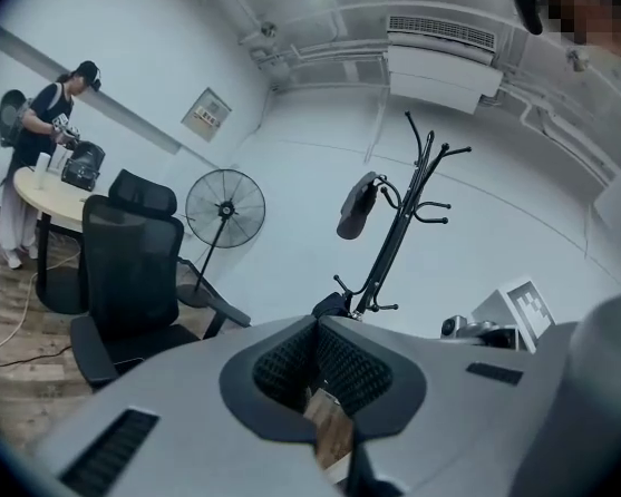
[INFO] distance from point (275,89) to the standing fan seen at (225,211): 8 ft
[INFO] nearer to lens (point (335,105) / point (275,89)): point (335,105)
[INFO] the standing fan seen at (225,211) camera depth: 5 ft
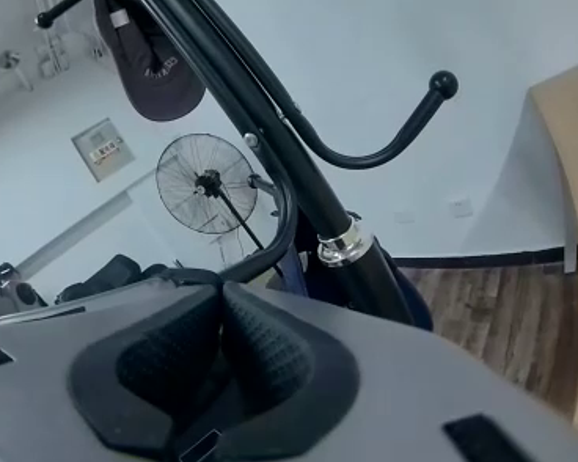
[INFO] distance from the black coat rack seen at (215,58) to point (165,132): 9 ft
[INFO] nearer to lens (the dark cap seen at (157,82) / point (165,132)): the dark cap seen at (157,82)
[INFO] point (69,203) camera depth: 6 ft
